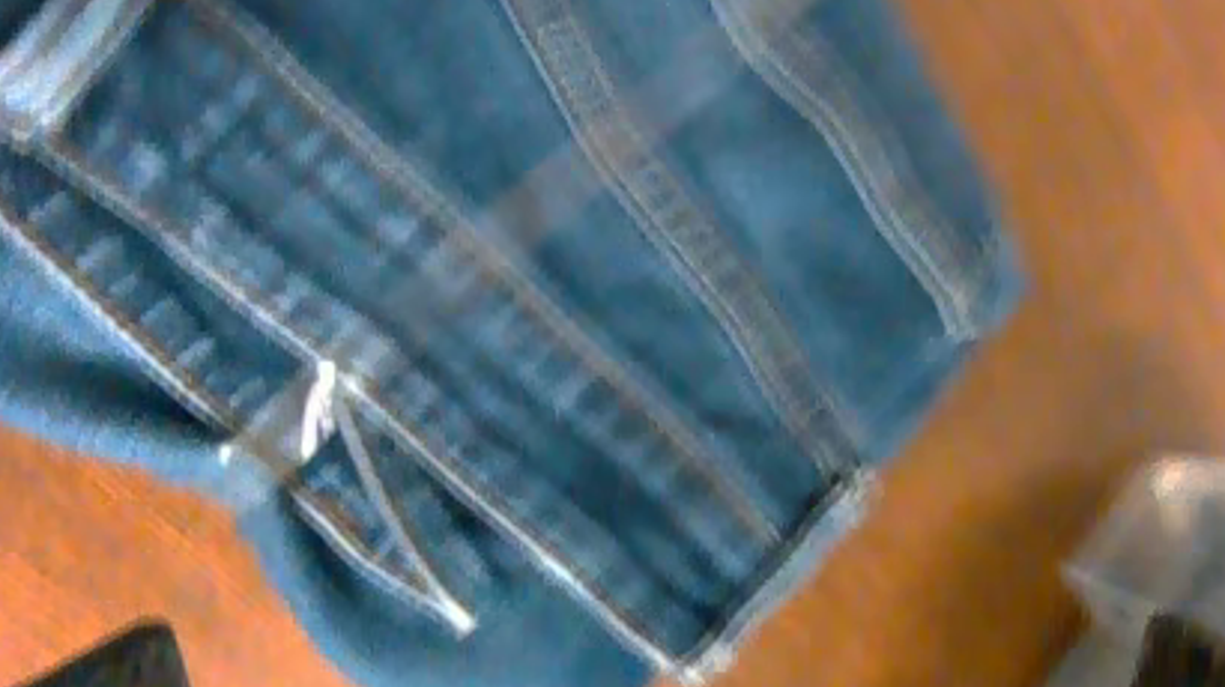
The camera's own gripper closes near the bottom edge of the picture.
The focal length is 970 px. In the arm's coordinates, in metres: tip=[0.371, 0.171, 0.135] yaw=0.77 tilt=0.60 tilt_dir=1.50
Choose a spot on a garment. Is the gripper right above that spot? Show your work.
Garment: pixel (339, 132)
Spot straight below the gripper: (411, 460)
Gap right in the picture: about -0.014 m
Gap up in the picture: about 0.063 m
Picture right, in the arm's axes = (cos(yaw), sin(yaw)) = (cos(0.77), sin(0.77)) = (0.718, 0.696)
Picture up, in the arm's axes = (-sin(yaw), cos(yaw)) = (-0.696, 0.718)
Move = gap right * picture right + gap up * picture up = -0.014 * (0.718, 0.696) + 0.063 * (-0.696, 0.718) = (-0.054, 0.035) m
New position = tip + move = (0.371, 0.171) + (-0.054, 0.035) = (0.317, 0.206) m
Length of the move = sqrt((-0.054)^2 + 0.035^2) = 0.064 m
Lined up (within 0.02 m)? 0.064 >= 0.02, so no
